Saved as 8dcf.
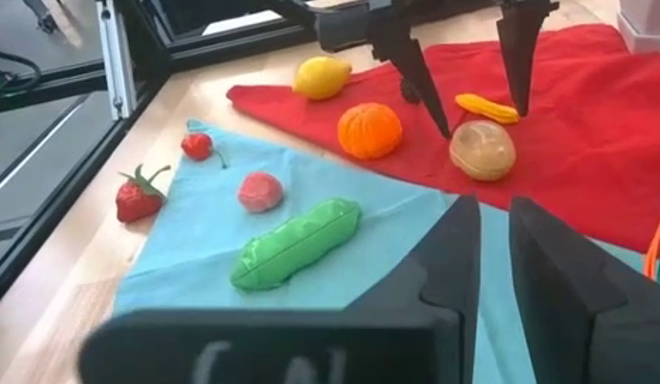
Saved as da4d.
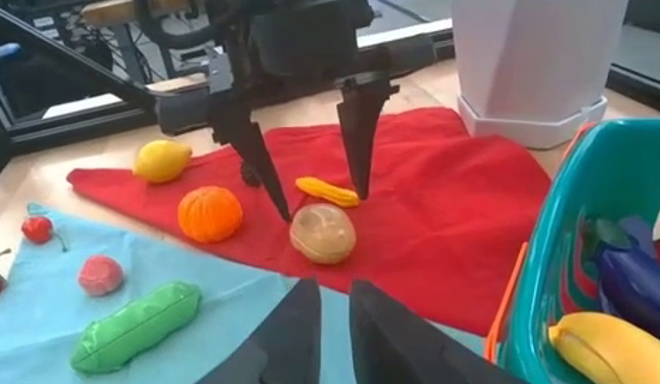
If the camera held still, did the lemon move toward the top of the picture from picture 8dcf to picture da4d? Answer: No
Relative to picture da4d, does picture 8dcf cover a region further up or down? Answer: Down
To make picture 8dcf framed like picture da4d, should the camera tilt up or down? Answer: Up
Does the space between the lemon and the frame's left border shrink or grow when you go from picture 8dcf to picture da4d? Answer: Shrink
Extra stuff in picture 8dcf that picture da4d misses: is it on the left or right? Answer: Left
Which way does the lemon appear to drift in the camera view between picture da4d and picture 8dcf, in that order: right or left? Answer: Right
